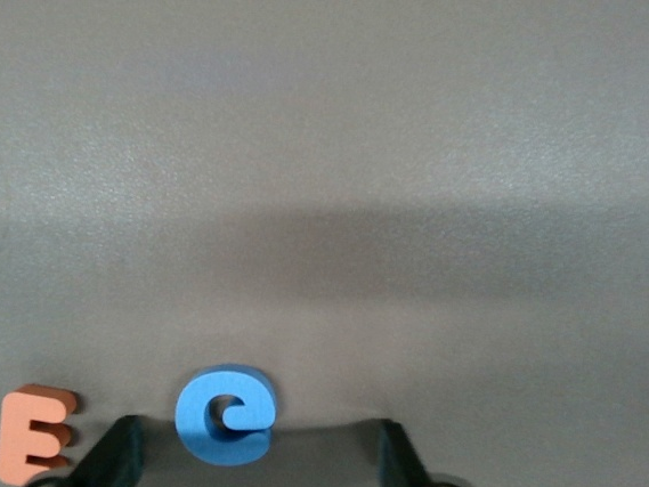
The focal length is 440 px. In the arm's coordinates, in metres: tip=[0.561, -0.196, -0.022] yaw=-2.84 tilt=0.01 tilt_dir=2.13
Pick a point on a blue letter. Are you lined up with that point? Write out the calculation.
Blue letter: at (240, 444)
Where the gripper would land: (259, 445)
Offset right in the picture ≈ -0.005 m
Offset up in the picture ≈ 0.011 m
Picture right, in the arm's axes = (cos(yaw), sin(yaw)) = (cos(-2.84), sin(-2.84)) = (-0.955, -0.297)
Picture up, in the arm's axes = (-sin(yaw), cos(yaw)) = (0.297, -0.955)
Move = offset right · picture right + offset up · picture up = -0.005 · (-0.955, -0.297) + 0.011 · (0.297, -0.955) = (0.008, -0.009) m
Target = tip + move = (0.561, -0.196) + (0.008, -0.009) = (0.569, -0.205) m
Length of the move = √(0.008² + (-0.009)²) = 0.012 m
Lined up (within 0.02 m)? 0.012 < 0.02, so yes
